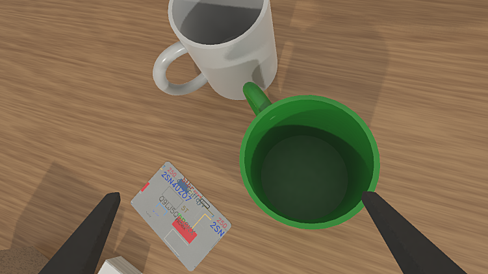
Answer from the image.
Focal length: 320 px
What planar move lines the claw up with the card, no forward motion? Measure in mm.

41 to the left / 123 down

Moving forward 90 millimeters along where it's aimed, does the hand stay short of the card?

yep

Tell me whether the mug at pixel (307, 159) sits left of the fingers.

nope

What vertical jog, in the gripper's own frame, puts the fingertips in line with the mug at pixel (219, 19)? Measure in mm.

36 up

How far is the mug at pixel (307, 159) beyond where the jaws currently end, along the gripper axis? Measure in mm. Digits only.

130

